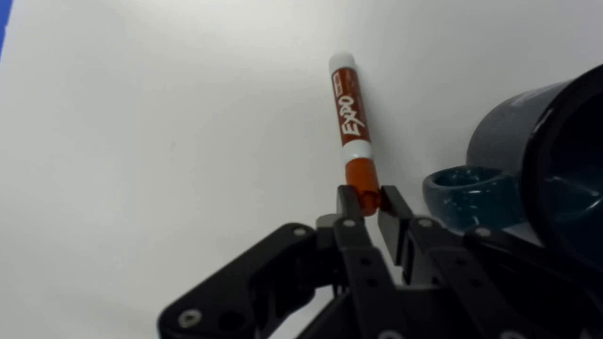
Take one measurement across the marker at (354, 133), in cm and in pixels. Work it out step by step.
Physical span ≈ 1.6 cm
Endpoints: (341, 136), (368, 131)
Span in pixels = sqrt((368 - 341)^2 + (136 - 131)^2) = 27 px
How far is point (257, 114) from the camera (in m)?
0.252
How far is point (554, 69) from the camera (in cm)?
22.4
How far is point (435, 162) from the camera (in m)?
0.238
